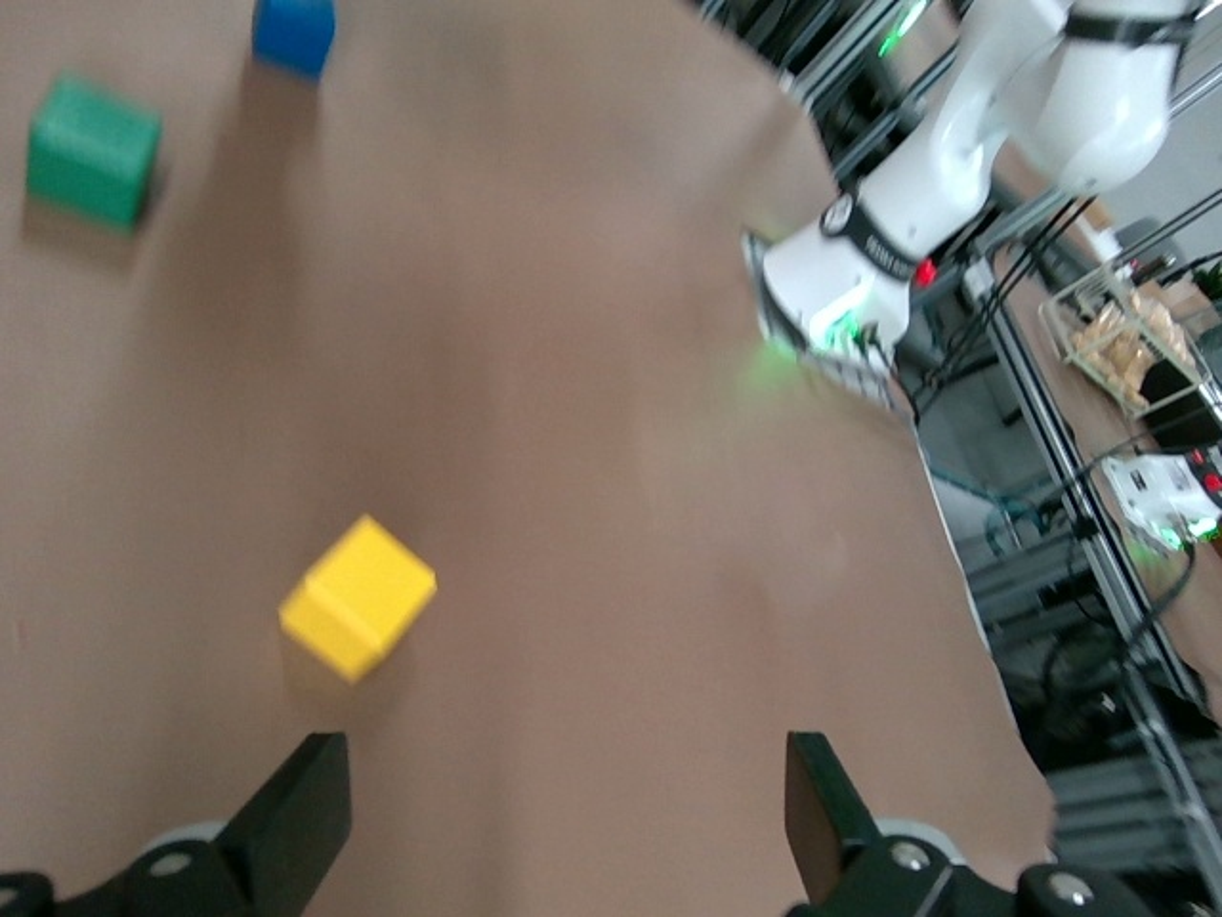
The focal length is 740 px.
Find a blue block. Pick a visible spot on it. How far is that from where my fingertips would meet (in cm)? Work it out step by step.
Where the fingertips would meet: at (570, 746), depth ≈ 16.4 cm
Blue block: at (294, 29), depth ≈ 55.5 cm
Forward = object depth − fingertip depth = 55.5 − 16.4 = 39.1 cm
Right of the fingertips ≈ -23.3 cm
Down from the fingertips ≈ -39.3 cm
Straight-line distance = √(forward² + right² + down²) = √(39.1² + (-23.3)² + (-39.3)²) = 60.1 cm
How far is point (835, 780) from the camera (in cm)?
12.7
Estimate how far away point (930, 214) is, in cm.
75.4
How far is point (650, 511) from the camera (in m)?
0.58
